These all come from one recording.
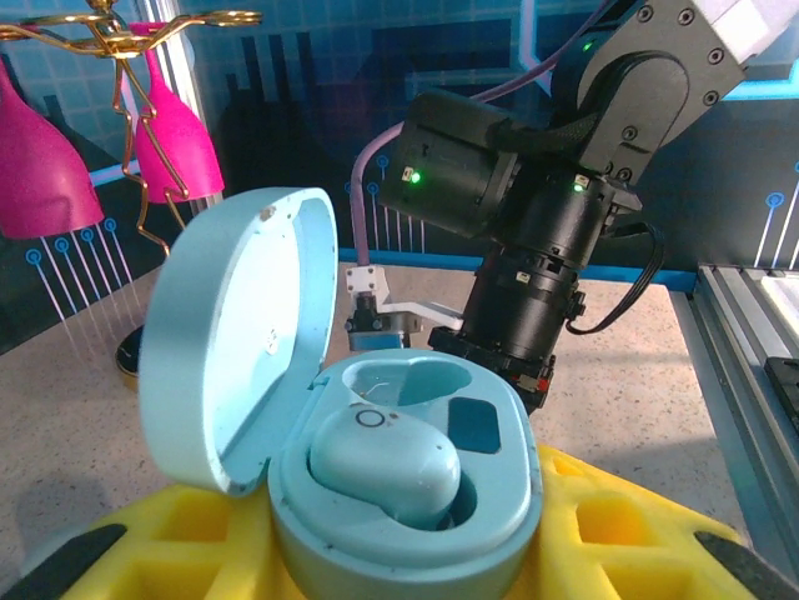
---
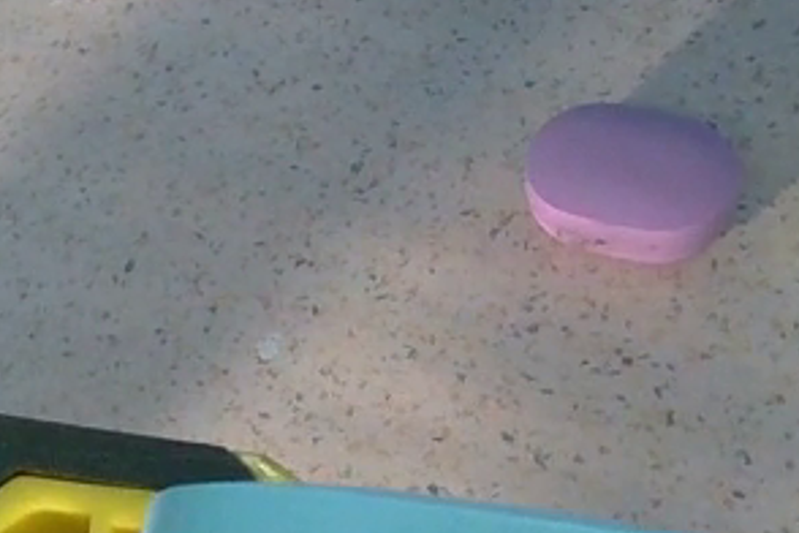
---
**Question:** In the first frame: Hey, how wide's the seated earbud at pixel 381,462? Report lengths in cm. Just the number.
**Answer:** 1.4

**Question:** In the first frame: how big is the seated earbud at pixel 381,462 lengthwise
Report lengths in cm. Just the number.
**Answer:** 2.2

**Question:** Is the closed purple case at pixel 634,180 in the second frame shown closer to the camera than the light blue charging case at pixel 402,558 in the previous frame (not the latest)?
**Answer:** No.

